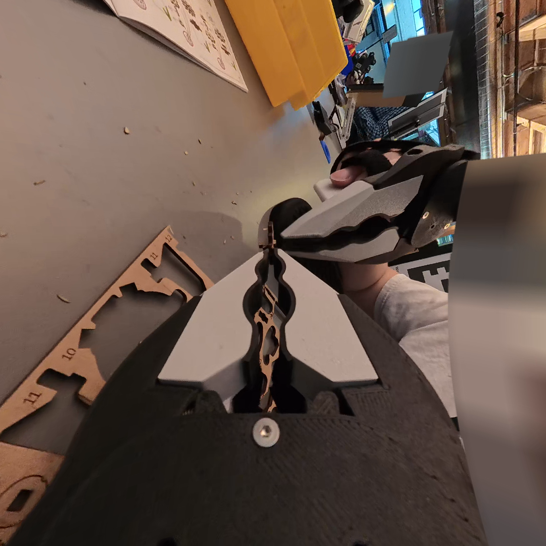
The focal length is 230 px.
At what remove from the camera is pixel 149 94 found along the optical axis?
0.456 ft

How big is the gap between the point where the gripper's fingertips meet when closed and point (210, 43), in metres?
0.215

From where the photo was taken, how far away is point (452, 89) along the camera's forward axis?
4529 mm

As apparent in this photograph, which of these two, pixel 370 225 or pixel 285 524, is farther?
pixel 370 225

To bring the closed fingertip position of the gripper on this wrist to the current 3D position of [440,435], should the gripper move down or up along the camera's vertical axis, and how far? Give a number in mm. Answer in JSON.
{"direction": "down", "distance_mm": 52}

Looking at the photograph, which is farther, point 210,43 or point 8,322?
point 210,43

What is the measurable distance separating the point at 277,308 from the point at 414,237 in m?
0.131

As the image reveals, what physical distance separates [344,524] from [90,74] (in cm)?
18.5

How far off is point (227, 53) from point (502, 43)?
6483 mm

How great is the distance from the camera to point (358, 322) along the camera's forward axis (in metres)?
0.083

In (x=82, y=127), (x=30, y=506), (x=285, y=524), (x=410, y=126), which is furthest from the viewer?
(x=410, y=126)

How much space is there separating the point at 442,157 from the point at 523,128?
22.790ft

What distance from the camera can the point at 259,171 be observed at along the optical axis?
24.2 centimetres

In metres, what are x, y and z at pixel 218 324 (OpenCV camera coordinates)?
(-0.020, 0.019, 0.082)

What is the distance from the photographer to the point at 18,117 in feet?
0.275

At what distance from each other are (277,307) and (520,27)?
650.6 centimetres

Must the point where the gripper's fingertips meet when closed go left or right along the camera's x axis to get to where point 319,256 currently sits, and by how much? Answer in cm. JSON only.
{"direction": "right", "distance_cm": 3.4}

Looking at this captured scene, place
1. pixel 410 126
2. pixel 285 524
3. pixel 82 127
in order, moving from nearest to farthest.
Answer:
1. pixel 285 524
2. pixel 82 127
3. pixel 410 126

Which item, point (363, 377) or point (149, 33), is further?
point (149, 33)

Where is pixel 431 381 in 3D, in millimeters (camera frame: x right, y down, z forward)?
(196, 134, 283)

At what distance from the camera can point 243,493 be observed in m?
0.042

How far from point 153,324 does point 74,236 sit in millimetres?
48

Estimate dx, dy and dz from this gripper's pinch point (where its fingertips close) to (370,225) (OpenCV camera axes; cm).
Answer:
(7.7, -2.3, 2.7)

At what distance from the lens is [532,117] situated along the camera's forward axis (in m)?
3.865

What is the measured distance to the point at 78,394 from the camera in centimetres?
7.7

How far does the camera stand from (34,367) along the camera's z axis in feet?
0.237

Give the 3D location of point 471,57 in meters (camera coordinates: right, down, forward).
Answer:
(3.523, -3.836, 4.069)
